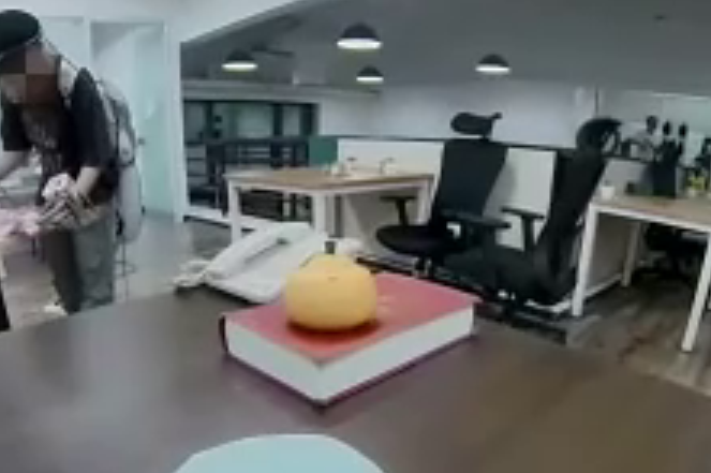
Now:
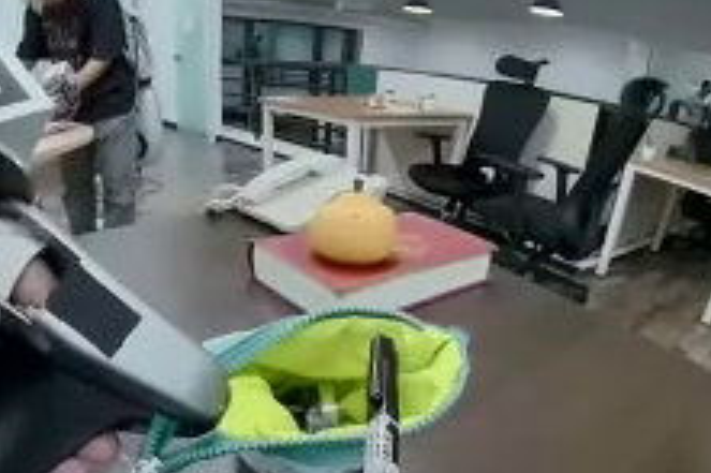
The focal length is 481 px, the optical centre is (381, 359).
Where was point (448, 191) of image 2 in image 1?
[417, 250]
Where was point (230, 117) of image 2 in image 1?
[196, 196]
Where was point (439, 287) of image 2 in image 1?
[426, 345]
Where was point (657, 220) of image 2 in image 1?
[624, 256]
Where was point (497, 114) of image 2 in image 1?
[457, 170]
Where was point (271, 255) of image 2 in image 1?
[244, 328]
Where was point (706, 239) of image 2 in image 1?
[673, 269]
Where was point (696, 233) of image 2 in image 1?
[662, 264]
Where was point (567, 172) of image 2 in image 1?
[532, 219]
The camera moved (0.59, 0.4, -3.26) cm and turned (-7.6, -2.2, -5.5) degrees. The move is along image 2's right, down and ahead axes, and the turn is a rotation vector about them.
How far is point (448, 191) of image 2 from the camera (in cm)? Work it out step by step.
In image 1: (417, 250)
Lens distortion: small
Without the rotation = (417, 250) rotated by (7.6, 2.2, 5.5) degrees = (451, 185)
Disparity in y = 185 - 191 = -6 px, too small to triangulate
Depth by eye ≈ 260.4 cm
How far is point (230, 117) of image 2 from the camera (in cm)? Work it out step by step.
In image 1: (196, 196)
Lens distortion: too large to triangulate
Depth by eye ≈ 547.0 cm
